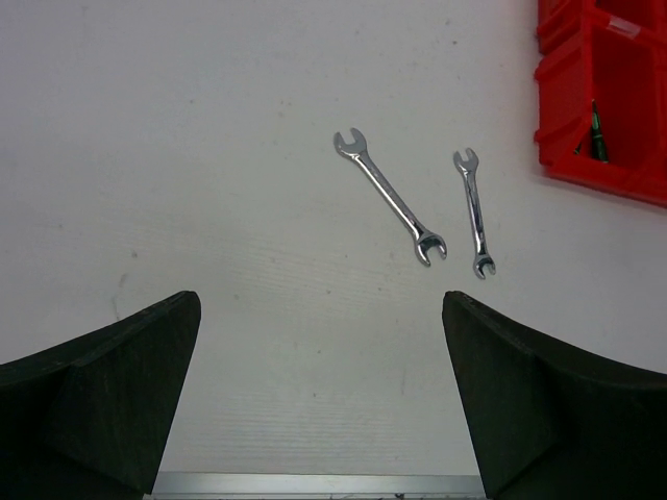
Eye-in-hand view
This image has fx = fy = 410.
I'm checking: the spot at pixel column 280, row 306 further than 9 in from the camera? yes
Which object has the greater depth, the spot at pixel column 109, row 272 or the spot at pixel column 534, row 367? the spot at pixel column 109, row 272
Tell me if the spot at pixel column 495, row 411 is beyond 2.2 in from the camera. yes
